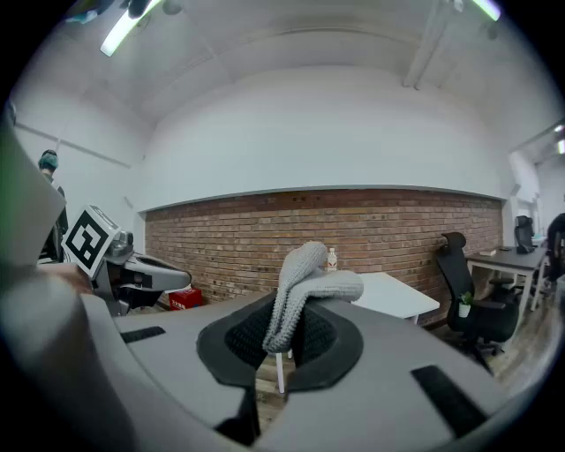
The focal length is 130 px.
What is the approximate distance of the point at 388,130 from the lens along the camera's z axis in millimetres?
820

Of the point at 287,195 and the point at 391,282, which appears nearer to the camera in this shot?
the point at 391,282

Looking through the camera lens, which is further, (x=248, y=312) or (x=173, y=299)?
(x=173, y=299)

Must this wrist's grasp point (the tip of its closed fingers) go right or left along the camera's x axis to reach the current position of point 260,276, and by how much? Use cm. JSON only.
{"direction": "left", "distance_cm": 19.6}

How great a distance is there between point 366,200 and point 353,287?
1105mm

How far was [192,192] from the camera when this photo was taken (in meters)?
1.151

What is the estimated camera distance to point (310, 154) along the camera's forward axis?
939 millimetres

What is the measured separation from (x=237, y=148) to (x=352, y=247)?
1296 mm

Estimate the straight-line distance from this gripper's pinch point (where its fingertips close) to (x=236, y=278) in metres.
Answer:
1.224

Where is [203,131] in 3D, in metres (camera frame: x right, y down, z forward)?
(-0.887, -1.031, 1.154)

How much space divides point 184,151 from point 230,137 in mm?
646

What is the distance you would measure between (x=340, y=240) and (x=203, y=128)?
1.813 m

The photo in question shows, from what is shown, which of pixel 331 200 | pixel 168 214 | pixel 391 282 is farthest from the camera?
pixel 168 214

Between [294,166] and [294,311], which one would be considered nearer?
[294,311]

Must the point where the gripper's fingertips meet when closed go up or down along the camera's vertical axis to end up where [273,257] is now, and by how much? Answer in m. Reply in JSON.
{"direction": "down", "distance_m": 0.215}

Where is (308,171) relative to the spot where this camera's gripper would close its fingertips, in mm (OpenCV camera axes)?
(188, -453, 832)

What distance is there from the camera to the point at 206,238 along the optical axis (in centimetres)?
125.6

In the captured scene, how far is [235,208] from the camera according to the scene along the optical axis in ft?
3.950

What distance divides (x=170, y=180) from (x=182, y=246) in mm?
792

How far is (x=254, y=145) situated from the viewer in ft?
3.369

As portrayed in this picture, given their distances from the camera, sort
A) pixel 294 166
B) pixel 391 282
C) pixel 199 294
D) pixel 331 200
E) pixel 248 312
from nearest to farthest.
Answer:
pixel 248 312
pixel 391 282
pixel 294 166
pixel 331 200
pixel 199 294

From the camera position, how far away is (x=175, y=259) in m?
1.347

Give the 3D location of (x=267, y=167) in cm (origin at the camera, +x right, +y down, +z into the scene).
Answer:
(-13.5, -46.3, 100.0)

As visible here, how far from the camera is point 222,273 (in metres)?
1.193

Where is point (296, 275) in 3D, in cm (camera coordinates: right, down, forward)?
(0.9, 3.9, 9.9)

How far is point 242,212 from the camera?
118.6cm

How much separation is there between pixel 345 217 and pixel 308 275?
3.363ft
